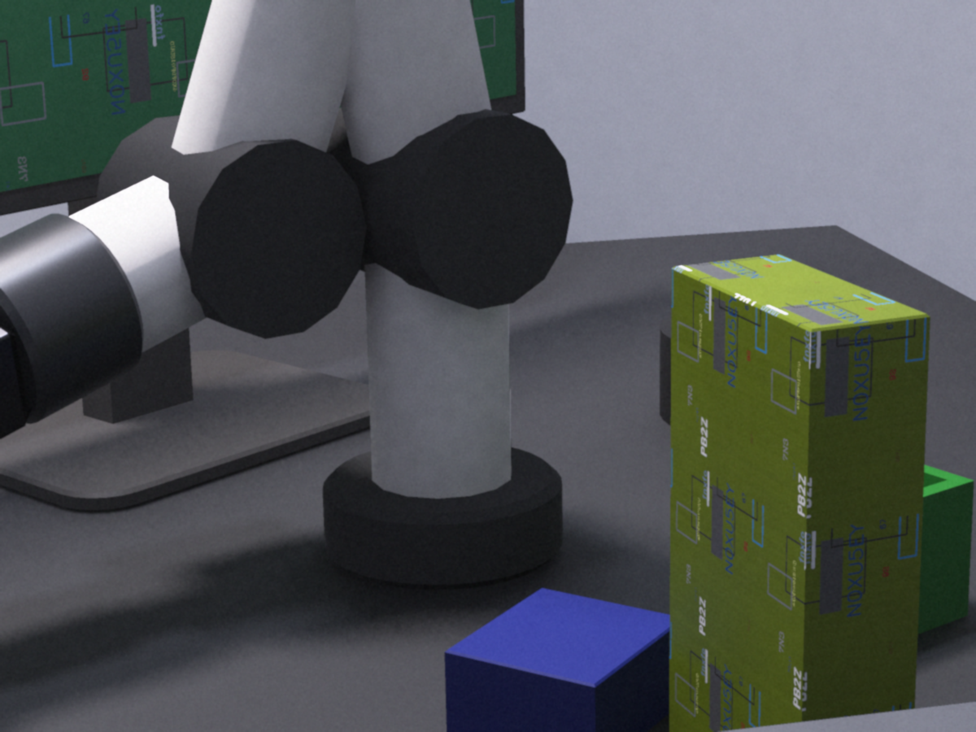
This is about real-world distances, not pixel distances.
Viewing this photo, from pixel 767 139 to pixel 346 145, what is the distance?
12.001 ft

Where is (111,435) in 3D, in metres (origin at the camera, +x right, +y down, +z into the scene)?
(-0.194, 0.036, 1.093)

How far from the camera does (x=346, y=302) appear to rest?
1.395 meters

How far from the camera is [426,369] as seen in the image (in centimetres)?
90.0

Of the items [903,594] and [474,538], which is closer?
[903,594]

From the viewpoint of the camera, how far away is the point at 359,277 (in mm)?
1461

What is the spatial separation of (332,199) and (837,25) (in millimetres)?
3590

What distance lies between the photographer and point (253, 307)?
2.810ft

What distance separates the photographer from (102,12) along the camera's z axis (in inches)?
41.29

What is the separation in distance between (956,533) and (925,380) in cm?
22.2

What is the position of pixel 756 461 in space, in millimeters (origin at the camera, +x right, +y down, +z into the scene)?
(85, 30, 669)

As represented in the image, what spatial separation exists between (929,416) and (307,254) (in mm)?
413

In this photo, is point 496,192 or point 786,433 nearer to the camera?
point 786,433

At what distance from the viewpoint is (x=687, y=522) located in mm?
721

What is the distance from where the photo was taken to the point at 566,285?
1430mm

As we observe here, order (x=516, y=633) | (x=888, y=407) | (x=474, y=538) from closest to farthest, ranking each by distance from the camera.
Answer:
(x=888, y=407), (x=516, y=633), (x=474, y=538)

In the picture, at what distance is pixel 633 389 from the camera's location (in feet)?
3.900
